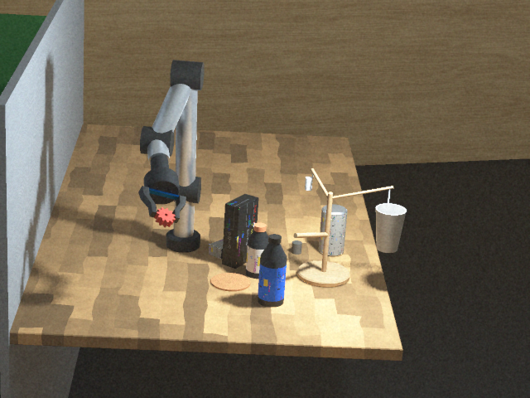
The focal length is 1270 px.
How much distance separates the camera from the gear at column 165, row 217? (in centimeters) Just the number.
288
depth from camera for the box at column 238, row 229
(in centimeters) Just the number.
312
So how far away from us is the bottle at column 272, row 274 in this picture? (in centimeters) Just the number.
294
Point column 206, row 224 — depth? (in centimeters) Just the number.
342
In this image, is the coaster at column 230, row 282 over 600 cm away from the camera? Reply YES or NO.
NO.
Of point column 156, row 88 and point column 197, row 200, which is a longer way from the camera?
point column 156, row 88
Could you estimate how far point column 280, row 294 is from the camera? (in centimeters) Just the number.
297
